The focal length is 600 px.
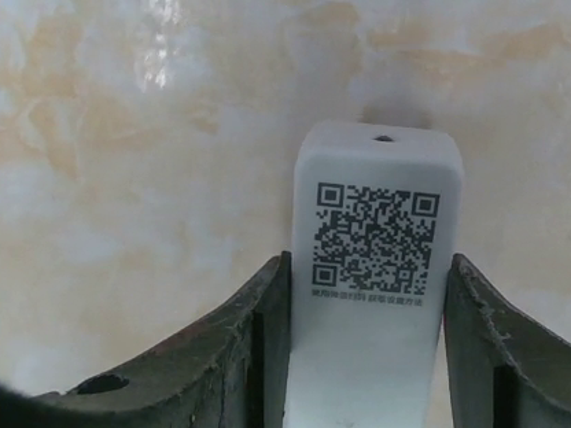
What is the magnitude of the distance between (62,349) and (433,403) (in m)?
0.12

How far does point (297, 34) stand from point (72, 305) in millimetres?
109

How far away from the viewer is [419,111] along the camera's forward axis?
14.8cm

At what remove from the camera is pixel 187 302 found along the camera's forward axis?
0.608 ft

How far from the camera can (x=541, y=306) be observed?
158mm

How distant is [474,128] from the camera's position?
0.479 ft

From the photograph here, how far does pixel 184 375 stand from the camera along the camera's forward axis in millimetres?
81

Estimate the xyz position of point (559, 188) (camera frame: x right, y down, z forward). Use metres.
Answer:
(0.071, -0.006, 0.145)

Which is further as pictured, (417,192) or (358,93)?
(358,93)

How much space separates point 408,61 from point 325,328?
2.69 inches

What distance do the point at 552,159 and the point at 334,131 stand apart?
5.9 centimetres

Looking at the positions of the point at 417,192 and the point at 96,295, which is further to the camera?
the point at 96,295

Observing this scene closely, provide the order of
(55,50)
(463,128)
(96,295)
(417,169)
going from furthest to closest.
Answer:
(96,295)
(55,50)
(463,128)
(417,169)

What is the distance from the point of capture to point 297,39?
150 millimetres

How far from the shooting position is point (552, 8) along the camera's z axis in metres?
0.13

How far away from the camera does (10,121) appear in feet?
0.59

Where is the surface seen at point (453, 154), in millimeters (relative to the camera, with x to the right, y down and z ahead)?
(35, -12, 120)

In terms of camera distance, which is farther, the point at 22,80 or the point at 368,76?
the point at 22,80

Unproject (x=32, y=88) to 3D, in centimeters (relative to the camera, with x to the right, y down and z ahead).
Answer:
(-6.8, -3.5, 17.3)

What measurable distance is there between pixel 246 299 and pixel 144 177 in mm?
74

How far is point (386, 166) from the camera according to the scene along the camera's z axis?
11.8 centimetres

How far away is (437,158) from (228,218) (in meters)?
0.07

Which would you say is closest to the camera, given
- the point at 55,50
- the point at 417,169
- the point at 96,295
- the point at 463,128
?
the point at 417,169
